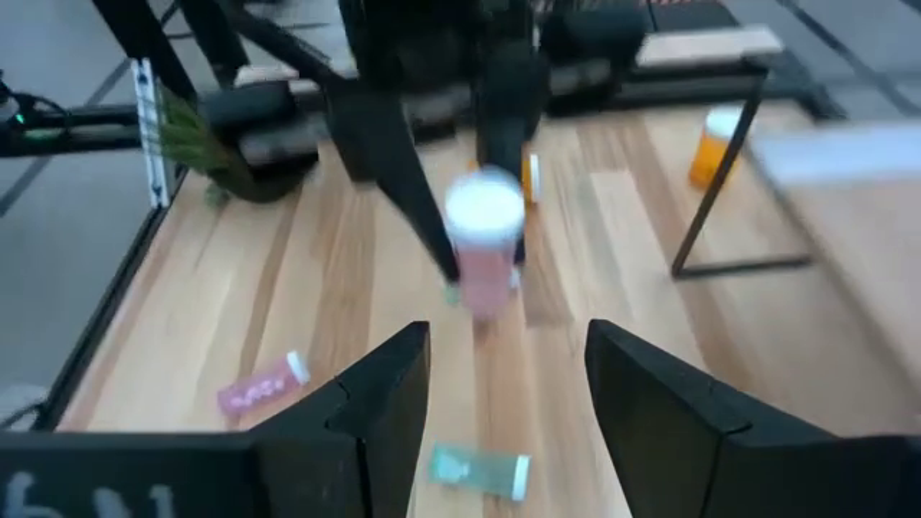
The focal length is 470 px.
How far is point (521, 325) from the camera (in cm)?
37.9
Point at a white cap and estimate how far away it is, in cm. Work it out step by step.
Pixel: (484, 206)
Edges: (446, 206), (524, 206)
Size in pixels = 524 − 446 = 78 px
Actual size ≈ 2.5 cm
Depth = focal length × actual size ÷ size in pixels = 470 × 2.5 ÷ 78 = 15.1 cm
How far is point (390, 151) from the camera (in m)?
0.182
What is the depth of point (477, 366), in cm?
36.0
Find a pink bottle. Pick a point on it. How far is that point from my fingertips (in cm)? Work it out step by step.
Where the fingertips would meet: at (511, 342), depth ≈ 10.9 cm
Pink bottle: at (261, 389), depth ≈ 34.8 cm
Forward = object depth − fingertip depth = 34.8 − 10.9 = 23.9 cm
Right of the fingertips ≈ -16.5 cm
Down from the fingertips ≈ 7.7 cm
Distance = √(forward² + right² + down²) = √(23.9² + (-16.5)² + 7.7²) = 30.0 cm
